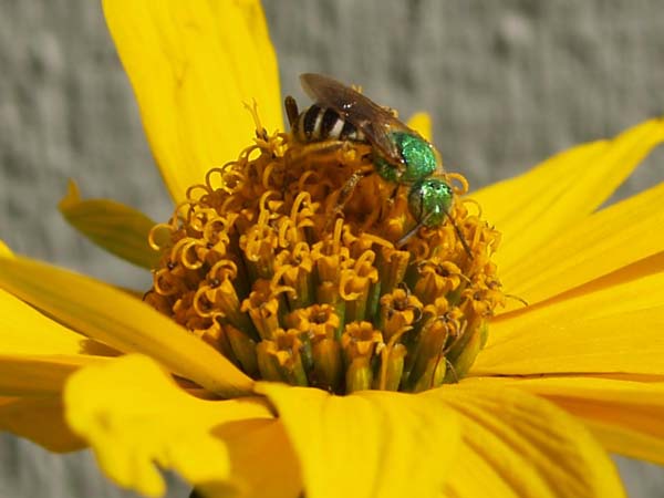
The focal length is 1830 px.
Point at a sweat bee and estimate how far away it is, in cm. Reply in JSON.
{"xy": [384, 144], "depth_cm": 9.9}
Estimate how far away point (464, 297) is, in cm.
10.3
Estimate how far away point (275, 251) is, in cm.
10.0
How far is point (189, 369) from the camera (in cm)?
8.7
